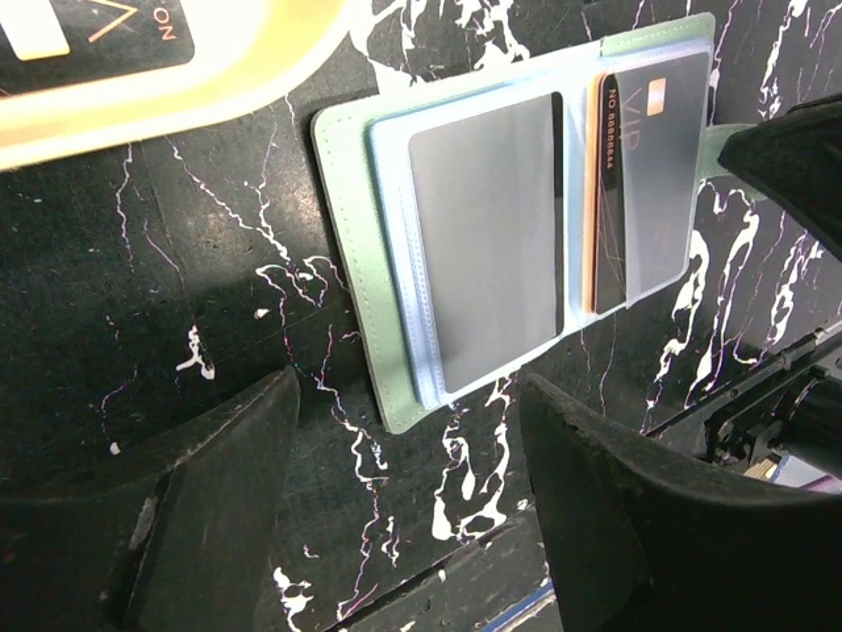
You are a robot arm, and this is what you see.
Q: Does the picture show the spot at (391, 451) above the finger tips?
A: no
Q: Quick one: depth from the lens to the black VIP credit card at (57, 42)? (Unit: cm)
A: roughly 9.3 centimeters
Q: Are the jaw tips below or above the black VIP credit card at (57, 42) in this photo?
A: below
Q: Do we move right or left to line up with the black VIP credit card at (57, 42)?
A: left
